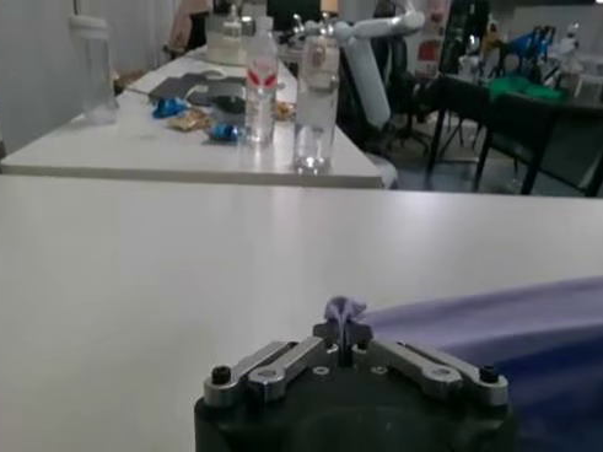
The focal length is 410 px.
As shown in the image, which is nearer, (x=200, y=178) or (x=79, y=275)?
(x=79, y=275)

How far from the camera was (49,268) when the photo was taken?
0.38 metres

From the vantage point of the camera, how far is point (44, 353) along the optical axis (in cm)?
28.9

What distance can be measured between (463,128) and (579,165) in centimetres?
200.1

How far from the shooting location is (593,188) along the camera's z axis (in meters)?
2.31

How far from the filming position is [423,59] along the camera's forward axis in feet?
16.19

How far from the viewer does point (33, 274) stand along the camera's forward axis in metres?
0.37

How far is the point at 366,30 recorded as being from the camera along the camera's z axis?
6.120 feet

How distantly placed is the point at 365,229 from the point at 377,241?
0.03m

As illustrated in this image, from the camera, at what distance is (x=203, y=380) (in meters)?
0.28

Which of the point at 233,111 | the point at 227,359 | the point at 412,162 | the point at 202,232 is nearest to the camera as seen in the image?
the point at 227,359

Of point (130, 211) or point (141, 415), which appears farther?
point (130, 211)

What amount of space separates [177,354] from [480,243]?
1.233 feet

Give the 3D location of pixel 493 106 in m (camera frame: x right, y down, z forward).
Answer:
(1.168, -0.727, 2.422)

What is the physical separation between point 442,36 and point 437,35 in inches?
3.17

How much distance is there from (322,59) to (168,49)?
14.703 ft

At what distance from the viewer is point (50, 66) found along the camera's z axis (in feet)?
7.35

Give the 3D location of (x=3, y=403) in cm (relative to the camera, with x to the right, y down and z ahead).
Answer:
(-18.2, 10.9, 25.1)

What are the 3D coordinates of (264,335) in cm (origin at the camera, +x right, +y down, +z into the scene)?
(-2.9, 8.7, 32.0)

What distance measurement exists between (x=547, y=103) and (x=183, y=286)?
2.26 m

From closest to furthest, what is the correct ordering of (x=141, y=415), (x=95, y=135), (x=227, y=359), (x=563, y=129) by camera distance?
(x=141, y=415) → (x=227, y=359) → (x=95, y=135) → (x=563, y=129)

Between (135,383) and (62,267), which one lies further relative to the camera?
(62,267)

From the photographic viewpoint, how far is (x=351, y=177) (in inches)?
26.54
